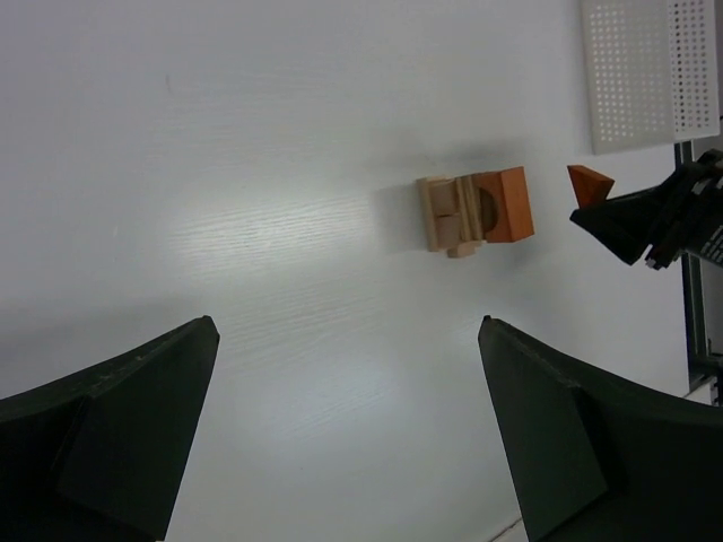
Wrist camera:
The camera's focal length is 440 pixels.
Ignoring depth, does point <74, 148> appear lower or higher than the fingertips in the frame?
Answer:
higher
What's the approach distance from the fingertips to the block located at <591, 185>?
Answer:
approx. 270 millimeters
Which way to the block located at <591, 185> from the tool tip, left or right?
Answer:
right
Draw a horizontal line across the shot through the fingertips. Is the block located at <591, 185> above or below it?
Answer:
above
